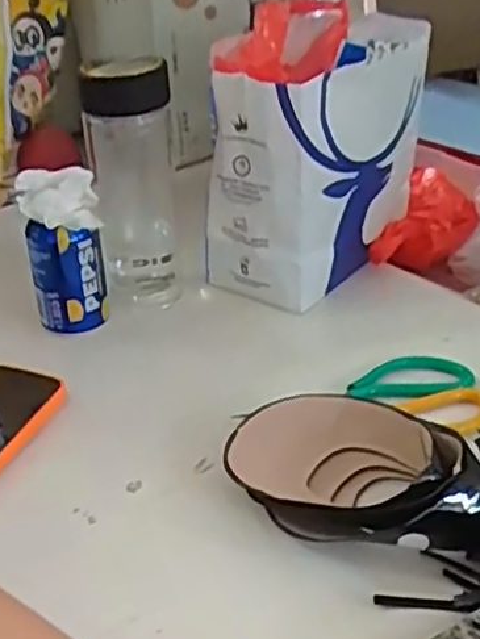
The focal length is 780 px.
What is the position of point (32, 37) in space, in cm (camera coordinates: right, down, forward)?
(-22.2, -29.7, 86.6)

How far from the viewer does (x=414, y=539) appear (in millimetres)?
491

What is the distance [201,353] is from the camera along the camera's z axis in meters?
0.72

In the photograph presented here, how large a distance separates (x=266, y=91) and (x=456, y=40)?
2.218ft

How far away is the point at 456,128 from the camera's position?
1331mm

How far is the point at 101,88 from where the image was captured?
2.215 ft

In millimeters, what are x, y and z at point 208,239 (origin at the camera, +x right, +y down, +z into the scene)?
(-32, -77, 785)

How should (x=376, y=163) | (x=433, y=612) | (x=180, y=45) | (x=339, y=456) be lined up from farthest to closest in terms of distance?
(x=180, y=45) → (x=376, y=163) → (x=339, y=456) → (x=433, y=612)

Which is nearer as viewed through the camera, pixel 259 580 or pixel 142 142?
pixel 259 580

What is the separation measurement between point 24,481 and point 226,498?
5.90 inches

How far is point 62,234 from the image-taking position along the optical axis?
26.75 inches

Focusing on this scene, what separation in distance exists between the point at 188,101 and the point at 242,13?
4.24 inches

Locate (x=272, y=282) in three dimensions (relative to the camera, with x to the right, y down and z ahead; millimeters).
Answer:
(31, -34, 763)

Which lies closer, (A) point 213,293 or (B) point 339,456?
(B) point 339,456

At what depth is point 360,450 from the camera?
0.55 metres

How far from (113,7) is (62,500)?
587 millimetres

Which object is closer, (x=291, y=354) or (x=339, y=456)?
(x=339, y=456)

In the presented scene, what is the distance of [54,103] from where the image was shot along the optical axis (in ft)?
3.02

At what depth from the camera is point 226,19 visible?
2.995 ft

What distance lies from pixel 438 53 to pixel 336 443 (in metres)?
0.86

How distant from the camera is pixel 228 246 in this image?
76.7cm

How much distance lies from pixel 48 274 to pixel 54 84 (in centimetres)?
30.6

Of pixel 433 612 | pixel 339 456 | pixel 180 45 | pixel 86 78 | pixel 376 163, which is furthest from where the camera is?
pixel 180 45
